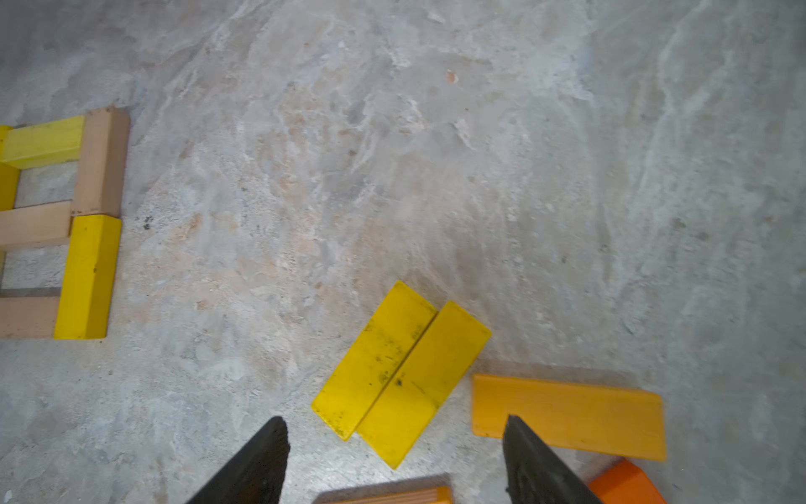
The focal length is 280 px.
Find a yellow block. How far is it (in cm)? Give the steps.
Pixel: (390, 334)
Edge pixels: (351, 346), (392, 374)
Span in the image = √((392 − 351)² + (374 − 346)²) = 50 px
Actual span ≈ 2.9 cm
Distance = focal length × actual span / span in the image = 280 × 2.9 / 50 = 16.2 cm
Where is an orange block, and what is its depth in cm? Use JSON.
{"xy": [622, 485], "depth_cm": 14.4}
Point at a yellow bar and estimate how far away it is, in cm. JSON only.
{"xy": [580, 417], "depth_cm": 14.5}
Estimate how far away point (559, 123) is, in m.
0.187
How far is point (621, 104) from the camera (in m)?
0.182
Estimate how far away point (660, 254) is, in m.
0.164
